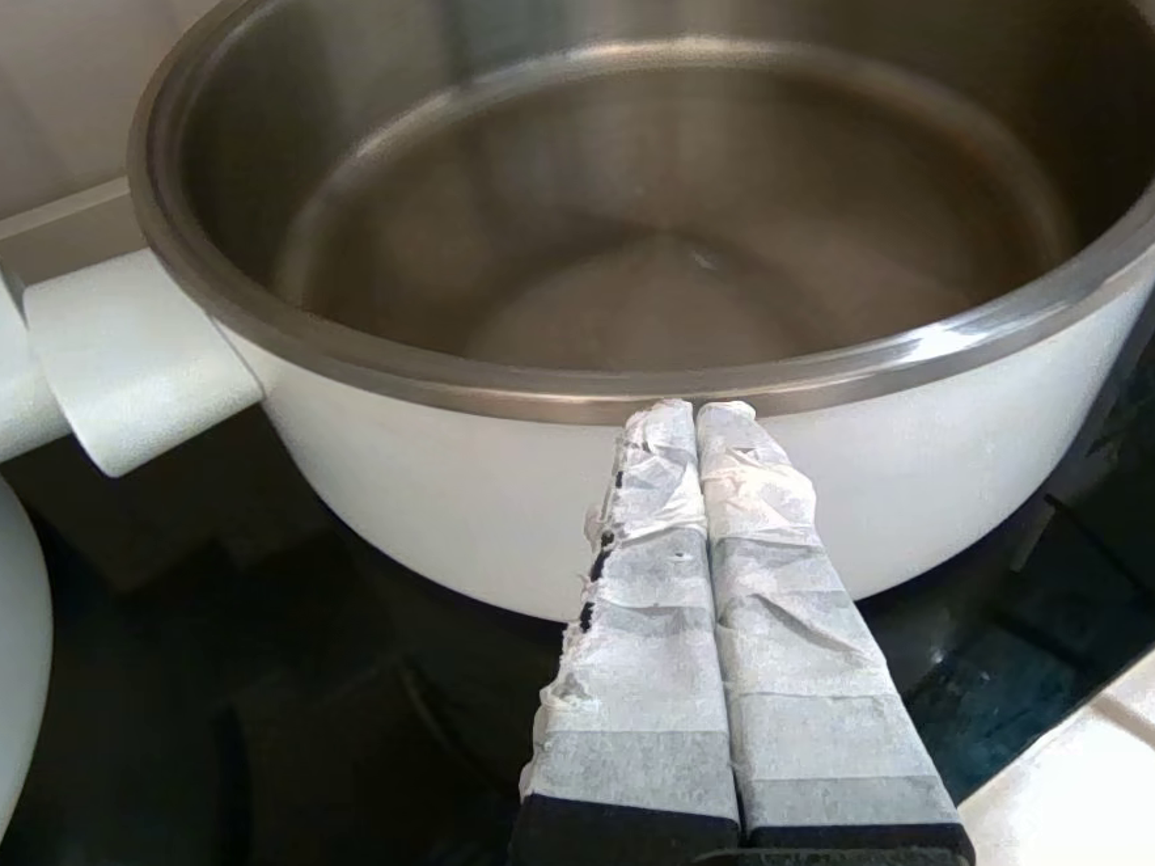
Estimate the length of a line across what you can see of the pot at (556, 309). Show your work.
Real size ≈ 23.3 cm
Endpoints: (203, 309), (1138, 309)
Apparent size = 1138 - 203 = 935 px
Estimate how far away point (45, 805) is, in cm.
23.7
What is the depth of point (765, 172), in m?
0.36
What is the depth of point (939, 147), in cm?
34.3
